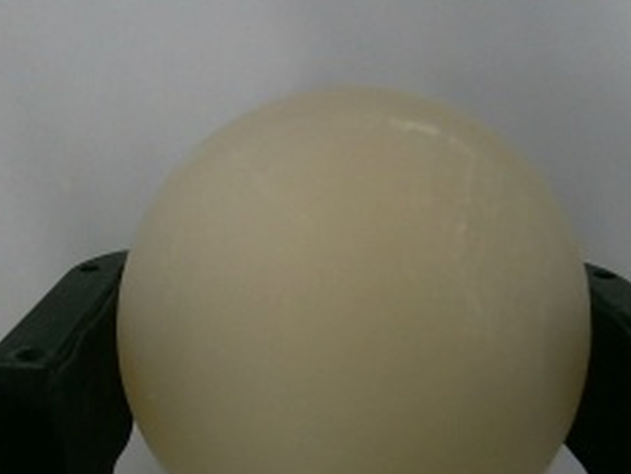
need distance the soap at (353,326) to the spot at (226,74)
Give it in m. Roughly is fine. -> Around 0.06 m.
What is the distance between the camera and the spot at (220,69)? Give it in m. Roughly is fine. -> 0.11 m from the camera.
Need to know the nearer one: the soap at (353,326) or the spot at (226,74). -> It's the soap at (353,326).
Which of the spot at (120,39) and the spot at (396,469) is at the greater distance from the camera? -> The farther one is the spot at (120,39).
Kindly provide the distance between the spot at (55,437) and the spot at (120,39). Give it in m. Roughly is fine. -> 0.08 m
